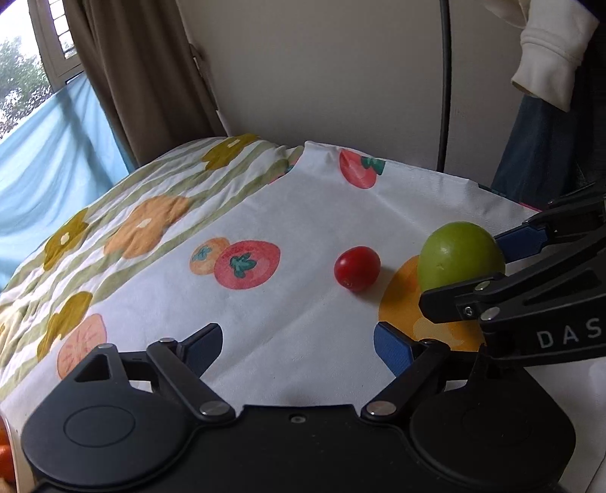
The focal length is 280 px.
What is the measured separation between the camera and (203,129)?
1.266 m

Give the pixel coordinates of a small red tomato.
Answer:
(356, 268)

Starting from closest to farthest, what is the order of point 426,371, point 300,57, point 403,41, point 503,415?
point 503,415 → point 426,371 → point 403,41 → point 300,57

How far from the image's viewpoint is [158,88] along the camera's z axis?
1.025 metres

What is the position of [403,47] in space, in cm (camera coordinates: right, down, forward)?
(25.0, -51.1, 49.2)

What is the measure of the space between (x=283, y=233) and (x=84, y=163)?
1.410 metres

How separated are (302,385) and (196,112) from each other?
143.0cm

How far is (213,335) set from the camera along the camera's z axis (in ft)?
0.447

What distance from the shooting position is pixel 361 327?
0.578 feet

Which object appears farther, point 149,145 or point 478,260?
point 149,145

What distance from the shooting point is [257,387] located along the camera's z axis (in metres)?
0.161

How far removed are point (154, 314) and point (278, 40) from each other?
35.80 inches

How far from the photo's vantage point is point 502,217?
151mm

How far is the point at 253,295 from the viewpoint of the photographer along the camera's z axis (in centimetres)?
21.4

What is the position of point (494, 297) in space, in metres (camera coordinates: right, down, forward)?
(0.070, 0.012, 0.082)

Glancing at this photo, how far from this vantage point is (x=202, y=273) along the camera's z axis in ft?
0.802

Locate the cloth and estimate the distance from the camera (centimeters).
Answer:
(303, 212), 27.3 centimeters

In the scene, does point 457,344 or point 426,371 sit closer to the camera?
point 426,371

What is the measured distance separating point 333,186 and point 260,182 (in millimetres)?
426
